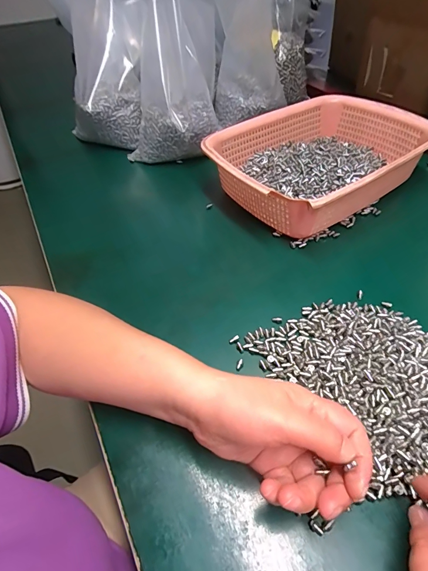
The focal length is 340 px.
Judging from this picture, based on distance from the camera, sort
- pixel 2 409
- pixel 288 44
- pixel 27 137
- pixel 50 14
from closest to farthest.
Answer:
pixel 2 409 → pixel 288 44 → pixel 27 137 → pixel 50 14

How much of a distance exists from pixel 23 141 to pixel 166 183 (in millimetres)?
323

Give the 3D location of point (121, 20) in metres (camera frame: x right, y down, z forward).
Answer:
(-0.146, -0.418, 0.557)

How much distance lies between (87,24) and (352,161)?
0.448 m

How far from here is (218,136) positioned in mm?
480

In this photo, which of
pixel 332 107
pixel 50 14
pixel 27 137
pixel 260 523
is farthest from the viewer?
pixel 50 14

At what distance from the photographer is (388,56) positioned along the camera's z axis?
1.973 feet

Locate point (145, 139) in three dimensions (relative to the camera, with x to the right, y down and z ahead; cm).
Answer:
(-11.0, -23.4, 56.0)

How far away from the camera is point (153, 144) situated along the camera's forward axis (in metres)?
0.550

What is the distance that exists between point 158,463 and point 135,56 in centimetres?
59.9

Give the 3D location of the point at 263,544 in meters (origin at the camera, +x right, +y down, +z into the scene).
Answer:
(0.033, 0.174, 0.219)

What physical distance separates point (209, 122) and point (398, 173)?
29.2 centimetres

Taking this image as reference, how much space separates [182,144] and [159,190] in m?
0.114

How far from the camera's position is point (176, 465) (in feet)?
0.841

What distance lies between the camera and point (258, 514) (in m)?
0.230

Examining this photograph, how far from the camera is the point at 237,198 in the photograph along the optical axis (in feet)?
1.535

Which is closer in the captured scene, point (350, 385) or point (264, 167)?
point (350, 385)

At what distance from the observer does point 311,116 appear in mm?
555

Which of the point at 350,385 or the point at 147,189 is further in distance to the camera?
the point at 147,189

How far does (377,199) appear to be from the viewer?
46.3 centimetres

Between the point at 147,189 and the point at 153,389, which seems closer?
the point at 153,389

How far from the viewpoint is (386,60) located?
1.987 feet

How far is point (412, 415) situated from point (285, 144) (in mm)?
444
